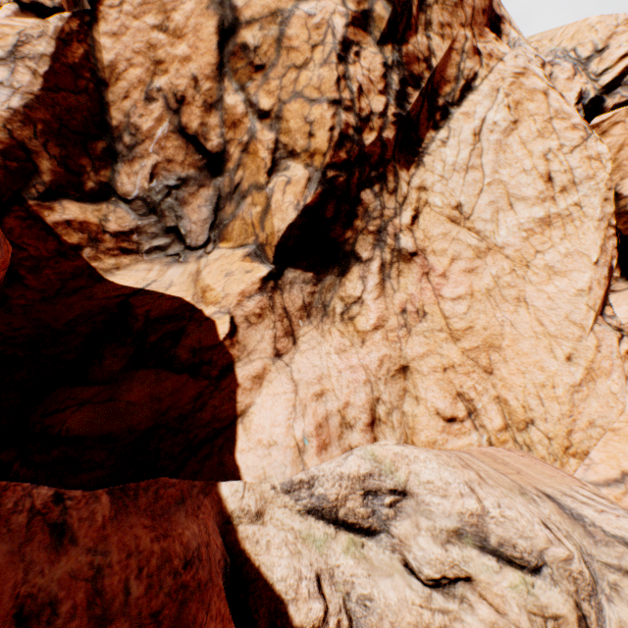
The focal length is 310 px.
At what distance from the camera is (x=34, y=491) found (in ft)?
13.3

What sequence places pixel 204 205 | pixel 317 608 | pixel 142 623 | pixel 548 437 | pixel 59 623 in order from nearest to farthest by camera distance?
pixel 59 623 → pixel 142 623 → pixel 317 608 → pixel 548 437 → pixel 204 205

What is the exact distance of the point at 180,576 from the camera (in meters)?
3.71

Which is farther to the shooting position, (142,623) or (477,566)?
(477,566)

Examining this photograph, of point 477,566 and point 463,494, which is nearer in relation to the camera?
point 477,566

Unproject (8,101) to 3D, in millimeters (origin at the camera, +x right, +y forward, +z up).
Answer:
(-9757, 10023, 6781)

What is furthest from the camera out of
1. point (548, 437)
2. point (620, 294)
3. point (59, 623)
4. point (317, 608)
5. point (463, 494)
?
point (620, 294)

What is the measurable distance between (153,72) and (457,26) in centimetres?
1251

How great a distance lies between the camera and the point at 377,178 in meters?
11.4

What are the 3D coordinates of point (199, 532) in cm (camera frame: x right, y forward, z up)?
(-162, 445, -310)

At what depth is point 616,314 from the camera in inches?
524

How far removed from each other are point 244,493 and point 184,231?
1039 centimetres

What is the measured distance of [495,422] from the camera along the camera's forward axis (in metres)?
10.5

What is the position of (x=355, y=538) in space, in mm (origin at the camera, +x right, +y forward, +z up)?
(848, 6383, -4558)

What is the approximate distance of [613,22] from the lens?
55.2 ft

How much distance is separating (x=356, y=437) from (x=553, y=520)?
449 cm

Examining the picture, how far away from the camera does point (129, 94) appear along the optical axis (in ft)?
40.0

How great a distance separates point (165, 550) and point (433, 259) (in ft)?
37.5

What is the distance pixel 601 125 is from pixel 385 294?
15348 mm

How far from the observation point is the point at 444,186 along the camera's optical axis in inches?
508

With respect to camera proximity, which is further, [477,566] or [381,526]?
[381,526]

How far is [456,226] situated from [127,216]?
13222mm

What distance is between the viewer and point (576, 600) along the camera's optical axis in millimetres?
5316
